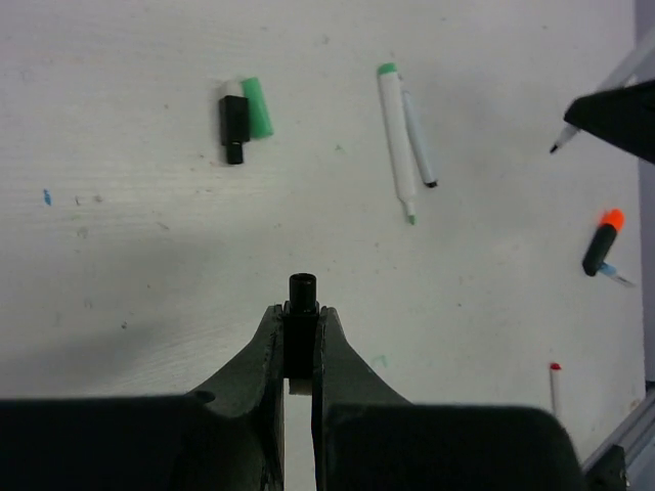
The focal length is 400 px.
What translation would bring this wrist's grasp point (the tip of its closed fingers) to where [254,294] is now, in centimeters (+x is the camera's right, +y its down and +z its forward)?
(-3.6, 0.1, 7.3)

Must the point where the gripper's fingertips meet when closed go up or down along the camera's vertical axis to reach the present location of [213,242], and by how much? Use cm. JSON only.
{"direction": "up", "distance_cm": 2.7}

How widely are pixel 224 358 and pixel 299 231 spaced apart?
0.271 feet

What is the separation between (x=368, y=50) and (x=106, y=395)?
10.03 inches

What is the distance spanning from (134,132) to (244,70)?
0.070 meters

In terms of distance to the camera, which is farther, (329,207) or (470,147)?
(470,147)

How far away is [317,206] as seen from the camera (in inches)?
9.69

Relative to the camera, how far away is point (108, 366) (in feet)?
0.585

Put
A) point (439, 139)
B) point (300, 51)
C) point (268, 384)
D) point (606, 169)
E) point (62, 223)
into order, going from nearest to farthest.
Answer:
point (268, 384) < point (62, 223) < point (300, 51) < point (439, 139) < point (606, 169)

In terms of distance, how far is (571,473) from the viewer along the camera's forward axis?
0.030m

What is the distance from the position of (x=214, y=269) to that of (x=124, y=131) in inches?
3.05

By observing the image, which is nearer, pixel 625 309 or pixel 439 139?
pixel 439 139

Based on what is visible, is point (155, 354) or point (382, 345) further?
point (382, 345)

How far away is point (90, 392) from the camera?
174 mm

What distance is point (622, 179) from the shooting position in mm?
560

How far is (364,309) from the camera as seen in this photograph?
0.270m

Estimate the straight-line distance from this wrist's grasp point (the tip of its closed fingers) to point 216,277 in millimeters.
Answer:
81

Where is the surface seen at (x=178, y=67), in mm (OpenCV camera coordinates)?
(-77, -90, 195)

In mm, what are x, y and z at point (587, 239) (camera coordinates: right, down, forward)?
(314, -11, 489)

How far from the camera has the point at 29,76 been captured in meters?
0.160

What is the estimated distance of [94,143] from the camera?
0.572 ft

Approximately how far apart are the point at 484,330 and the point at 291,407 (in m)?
0.201

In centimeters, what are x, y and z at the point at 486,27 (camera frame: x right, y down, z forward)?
(13.7, -19.8, 35.3)

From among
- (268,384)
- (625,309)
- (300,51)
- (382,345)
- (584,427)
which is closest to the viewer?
(268,384)

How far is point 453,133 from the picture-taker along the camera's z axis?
1.070 feet

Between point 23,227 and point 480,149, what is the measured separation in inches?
12.90

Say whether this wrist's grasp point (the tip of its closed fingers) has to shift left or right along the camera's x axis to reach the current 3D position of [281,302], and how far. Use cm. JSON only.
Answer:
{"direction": "left", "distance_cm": 2.2}
